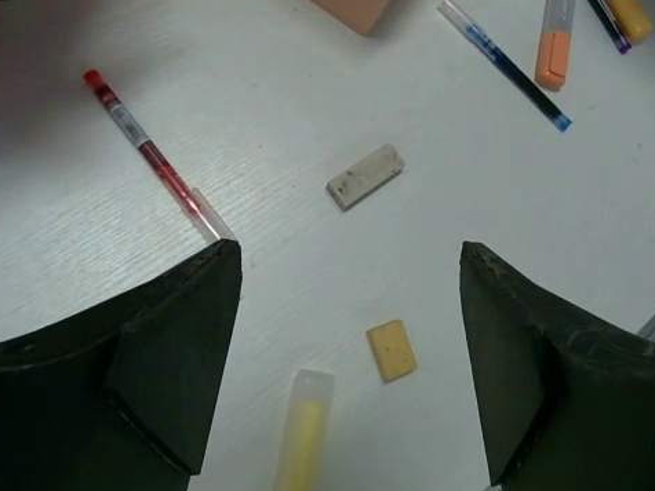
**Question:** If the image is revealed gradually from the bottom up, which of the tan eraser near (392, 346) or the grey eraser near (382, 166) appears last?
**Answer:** The grey eraser.

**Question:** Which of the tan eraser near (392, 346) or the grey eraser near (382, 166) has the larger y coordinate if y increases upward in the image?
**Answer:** The grey eraser.

